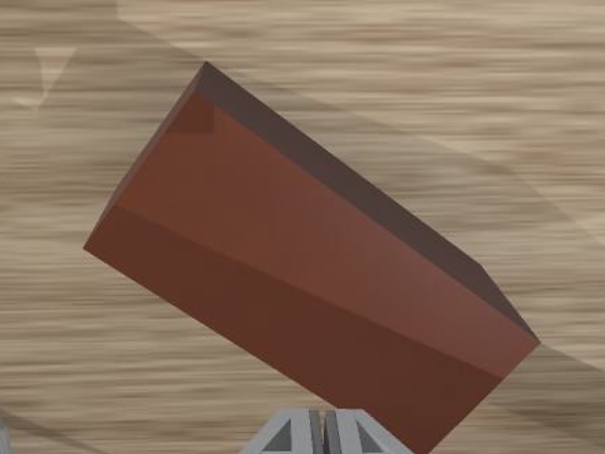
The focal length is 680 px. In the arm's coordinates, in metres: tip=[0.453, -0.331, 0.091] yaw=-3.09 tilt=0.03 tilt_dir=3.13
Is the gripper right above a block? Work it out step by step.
Block: pixel (309, 266)
Going straight down, the gripper lands at: (289, 241)
Error right in the image: about 0.006 m
Error up in the image: about -0.007 m
Image right, in the arm's axes = (cos(yaw), sin(yaw)) = (cos(-3.09), sin(-3.09)) = (-0.999, -0.052)
Image up, in the arm's axes = (-sin(yaw), cos(yaw)) = (0.052, -0.999)
Move = error right * image right + error up * image up = 0.006 * (-0.999, -0.052) + (-0.007) * (0.052, -0.999) = (-0.006, 0.007) m
New position = tip + move = (0.453, -0.331) + (-0.006, 0.007) = (0.447, -0.324) m
Distance to move = sqrt((-0.006)^2 + 0.007^2) = 0.009 m
Lined up (within 0.02 m)? 0.009 < 0.02, so yes
